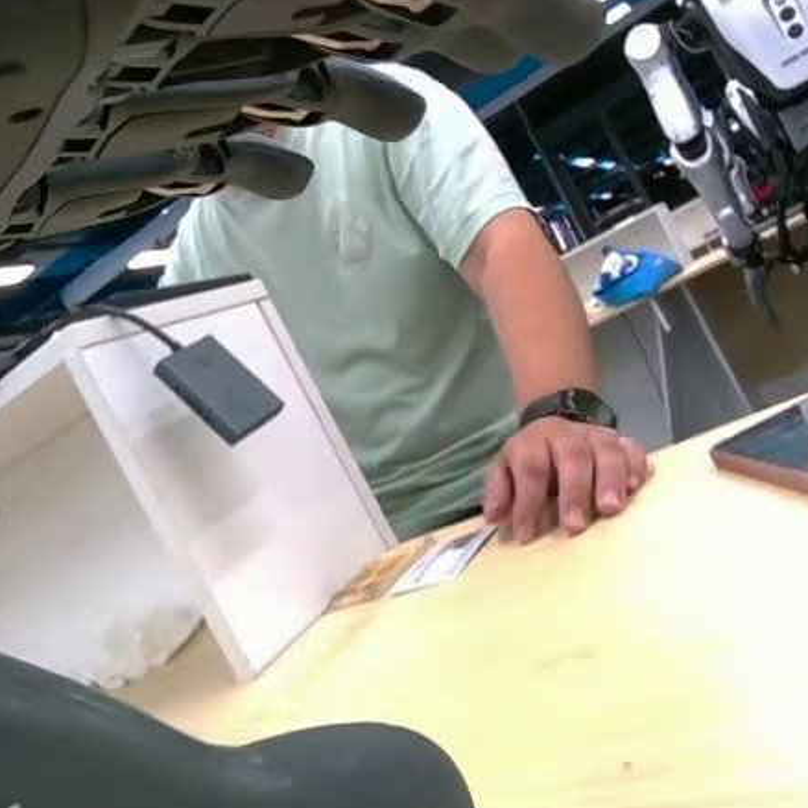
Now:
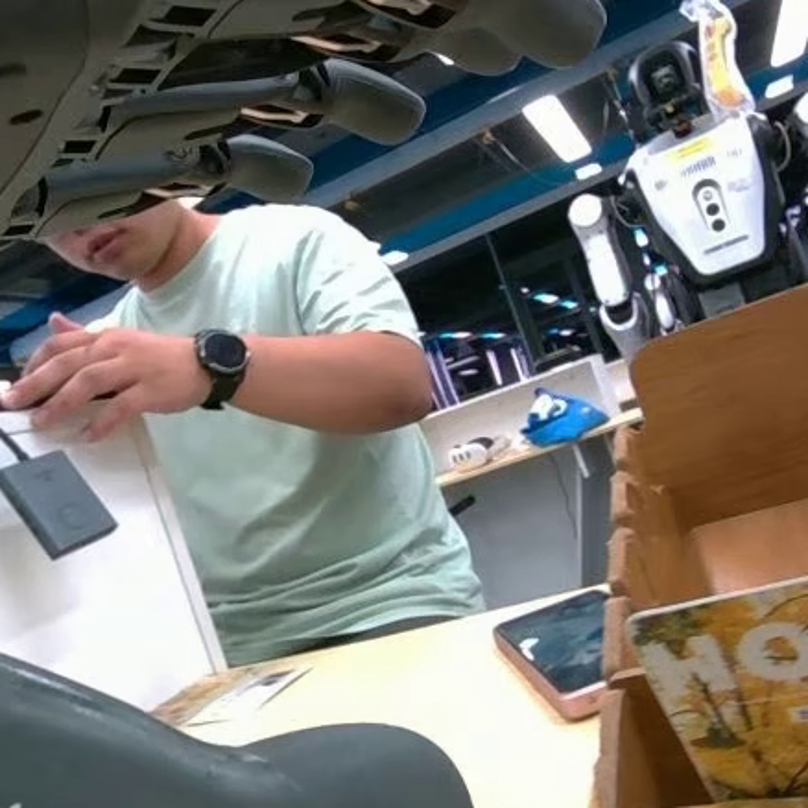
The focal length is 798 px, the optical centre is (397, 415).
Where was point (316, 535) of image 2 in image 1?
[446, 410]
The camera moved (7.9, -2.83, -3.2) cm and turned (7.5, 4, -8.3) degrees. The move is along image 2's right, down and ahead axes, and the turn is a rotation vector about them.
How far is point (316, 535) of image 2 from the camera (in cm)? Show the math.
Match in image 1: (446, 410)
Lens distortion: small
Corrected for the turn = (446, 410) rotated by (-7.5, -4, 8.3) degrees = (383, 518)
Disparity in x = 383 − 316 = 67 px
Pixels from centre = 383 − 397 = -14 px
Depth = (focal length × move right − pixels from centre × move ahead) ÷ disparity = (798 × 7.9 − (-14) × (-3.2)) ÷ 67 = (6304.2 − 44.8) ÷ 67 = 6259.4 ÷ 67 = 93.4 cm
